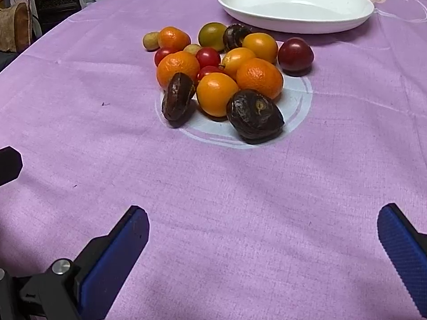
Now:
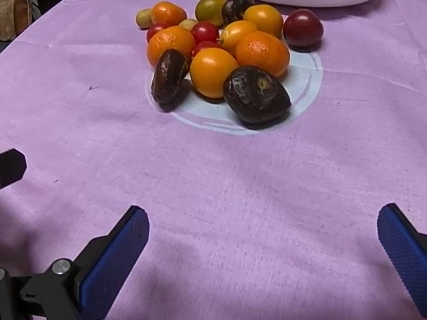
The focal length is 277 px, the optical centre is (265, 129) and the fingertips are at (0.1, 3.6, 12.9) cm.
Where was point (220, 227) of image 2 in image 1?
[224, 224]
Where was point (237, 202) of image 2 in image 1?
[239, 204]
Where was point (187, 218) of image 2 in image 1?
[197, 217]
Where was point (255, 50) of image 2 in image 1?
[254, 76]
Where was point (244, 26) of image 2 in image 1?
[243, 53]
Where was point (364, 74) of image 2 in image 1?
[350, 96]
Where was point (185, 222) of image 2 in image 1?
[195, 220]
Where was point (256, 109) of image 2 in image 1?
[254, 127]
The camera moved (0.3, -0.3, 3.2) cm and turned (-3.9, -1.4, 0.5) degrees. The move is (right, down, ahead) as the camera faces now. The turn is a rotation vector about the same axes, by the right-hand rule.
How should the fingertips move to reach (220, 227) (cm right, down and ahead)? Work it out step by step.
In image 1: (224, 224)
Lens distortion: small
Without the rotation = (224, 224) rotated by (3.9, 1.4, -0.5) degrees = (232, 203)
Parallax in y = 203 - 227 = -24 px
Pixels from centre = 203 - 129 = 74 px
Depth = (focal length * move down - pixels from centre * move ahead) / parallax = (277 * (-0.3) - 74 * 3.2) / (-24) = (-83.1 - 236.8) / (-24) = -319.9 / (-24) = 13.3 cm
Right of the camera ≈ -2.3 cm
Down from the camera ≈ 5.0 cm
Offset = (right, down, depth) - fingertips = (-2.3, 5.0, 13.3) - (0.1, 3.6, 12.9) = (-2.4, 1.4, 0.4) cm
Is that point where the fingertips would close? maybe
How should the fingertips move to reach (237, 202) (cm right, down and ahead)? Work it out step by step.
In image 1: (239, 204)
Lens distortion: small
Without the rotation = (239, 204) rotated by (3.9, 1.4, -0.5) degrees = (247, 184)
Parallax in y = 184 - 202 = -18 px
Pixels from centre = 184 - 129 = 55 px
Depth = (focal length * move down - pixels from centre * move ahead) / parallax = (277 * (-0.3) - 55 * 3.2) / (-18) = (-83.1 - 176) / (-18) = -259.1 / (-18) = 14.4 cm
Right of the camera = (x - centre x) * depth / focal length = (237 - 265) * 14.4 / 277 = -1.5 cm
Down from the camera = (y - centre y) * depth / focal length = (202 - 129) * 14.4 / 277 = 3.8 cm
Offset = (right, down, depth) - fingertips = (-1.5, 3.8, 14.4) - (0.1, 3.6, 12.9) = (-1.6, 0.2, 1.5) cm
Is that point where the fingertips would close? maybe
